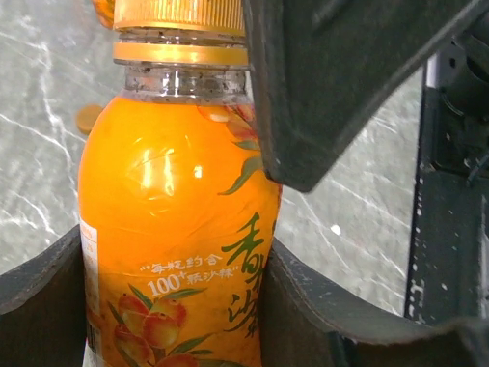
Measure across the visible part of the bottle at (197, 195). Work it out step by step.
Actual span: about 5.4 cm
Edges: (78, 188), (279, 201)
Span in pixels = sqrt((279 - 78)^2 + (201 - 188)^2) = 201 px
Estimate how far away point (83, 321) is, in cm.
12.4
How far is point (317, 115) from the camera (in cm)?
8.4
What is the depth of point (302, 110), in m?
0.083
